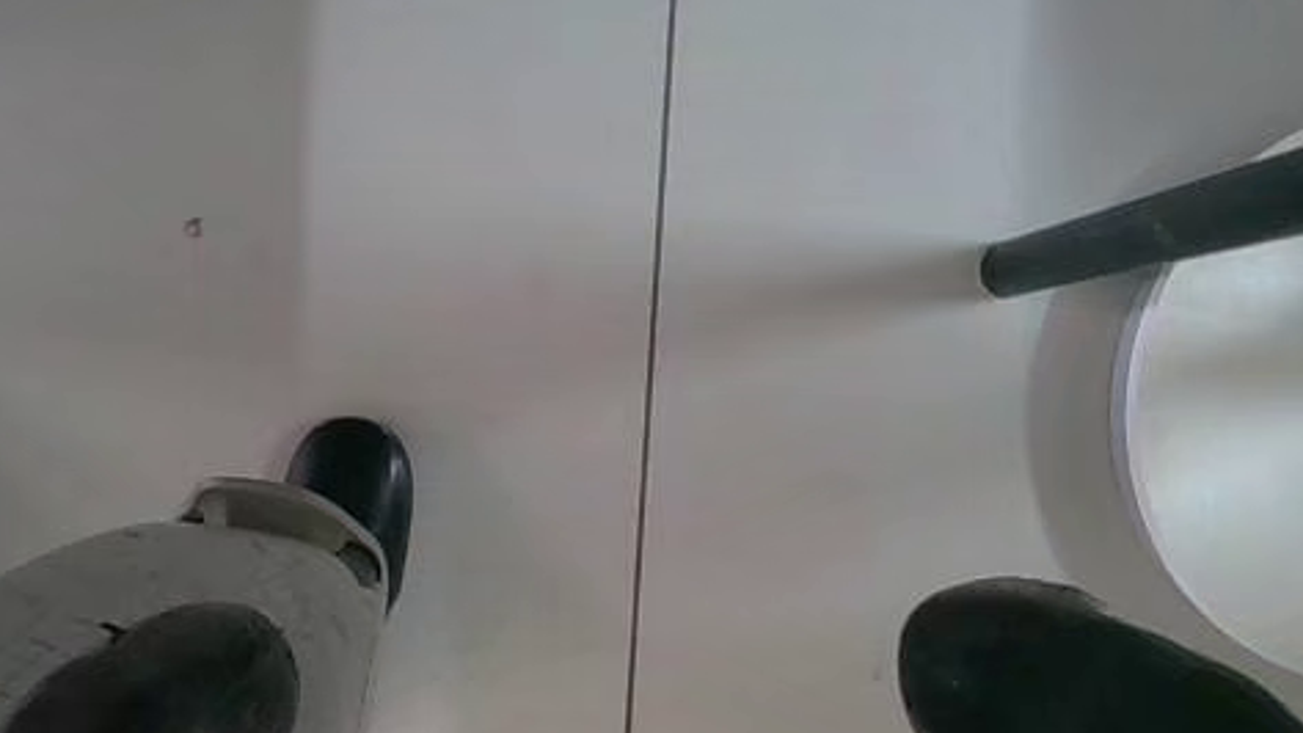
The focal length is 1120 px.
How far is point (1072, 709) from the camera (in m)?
0.08
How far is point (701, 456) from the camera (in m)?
0.60
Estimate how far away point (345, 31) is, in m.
0.57
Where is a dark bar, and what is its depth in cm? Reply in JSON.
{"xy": [1249, 205], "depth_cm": 37.5}
